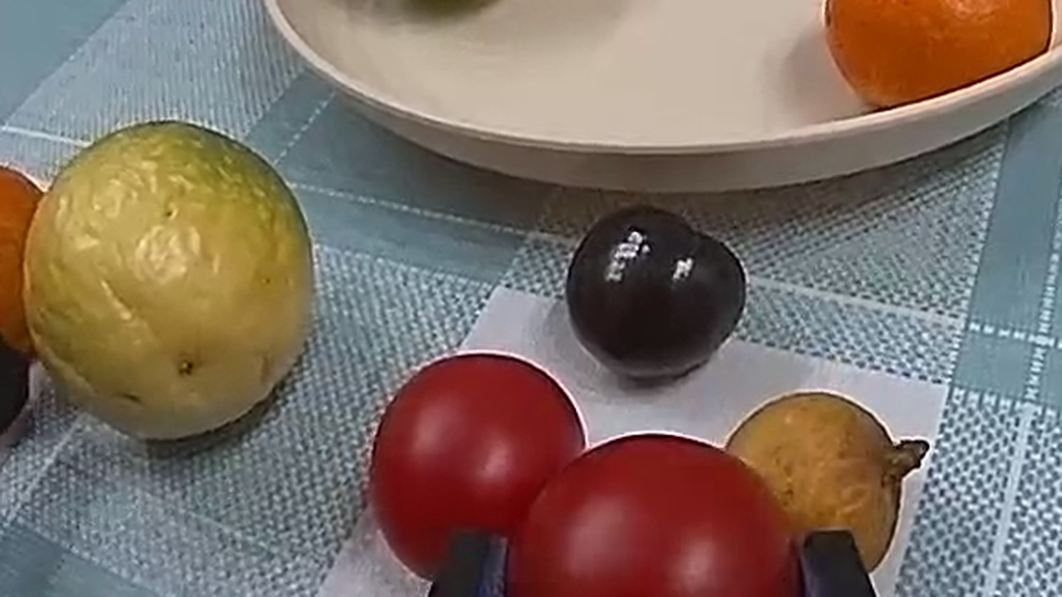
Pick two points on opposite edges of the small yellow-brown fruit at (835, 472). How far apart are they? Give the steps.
Physical size ≈ 2.2 cm
Opposite edges: (740, 426), (899, 503)
Size in pixels = √((899 - 740)² + (503 - 426)²) = 177 px
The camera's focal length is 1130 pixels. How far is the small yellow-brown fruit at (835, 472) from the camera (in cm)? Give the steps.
Distance from the camera = focal length · physical size / size in pixels = 1130 · 2.2 / 177 = 14.0 cm
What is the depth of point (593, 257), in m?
0.163
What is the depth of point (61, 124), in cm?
24.1
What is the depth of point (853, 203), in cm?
19.4
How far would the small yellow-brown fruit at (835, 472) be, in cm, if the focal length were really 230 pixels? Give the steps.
Distance from the camera = focal length · physical size / size in pixels = 230 · 2.2 / 177 = 2.9 cm
